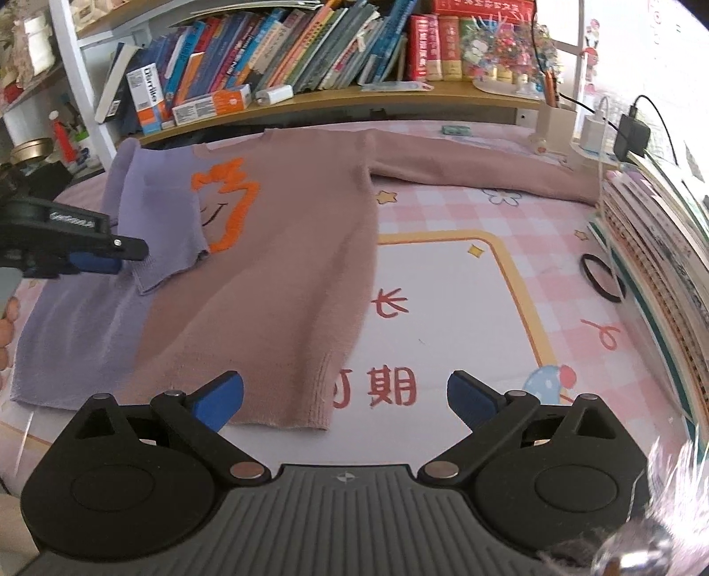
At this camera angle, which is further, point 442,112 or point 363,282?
point 442,112

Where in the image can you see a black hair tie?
(603,278)

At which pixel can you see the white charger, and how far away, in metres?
(594, 129), 0.301 metres

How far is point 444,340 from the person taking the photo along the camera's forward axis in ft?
0.670

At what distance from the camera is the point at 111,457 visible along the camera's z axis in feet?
0.157

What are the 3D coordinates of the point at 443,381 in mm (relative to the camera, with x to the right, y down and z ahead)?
(59, 51, 185)

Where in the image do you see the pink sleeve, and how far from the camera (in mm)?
(479, 166), 324 mm

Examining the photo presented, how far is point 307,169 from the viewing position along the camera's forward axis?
1.191 ft

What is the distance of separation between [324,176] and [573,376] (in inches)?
12.04

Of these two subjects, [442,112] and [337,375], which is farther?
[442,112]

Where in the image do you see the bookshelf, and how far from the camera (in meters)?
(284,53), 0.479 meters

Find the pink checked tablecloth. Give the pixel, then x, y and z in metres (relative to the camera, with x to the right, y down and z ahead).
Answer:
(448,213), at (0.098, -0.077, 0.295)

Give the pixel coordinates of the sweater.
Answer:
(284, 248)

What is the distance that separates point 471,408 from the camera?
0.354 ft

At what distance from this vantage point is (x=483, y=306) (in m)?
0.218

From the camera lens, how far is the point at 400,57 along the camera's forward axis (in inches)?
18.90

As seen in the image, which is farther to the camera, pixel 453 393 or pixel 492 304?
pixel 492 304

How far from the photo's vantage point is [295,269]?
25.1 centimetres

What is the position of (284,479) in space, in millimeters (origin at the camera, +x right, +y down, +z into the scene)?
(-11, 33, 52)

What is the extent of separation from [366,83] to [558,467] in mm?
640

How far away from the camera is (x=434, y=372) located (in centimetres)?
18.9

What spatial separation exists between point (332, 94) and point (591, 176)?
1.436 ft
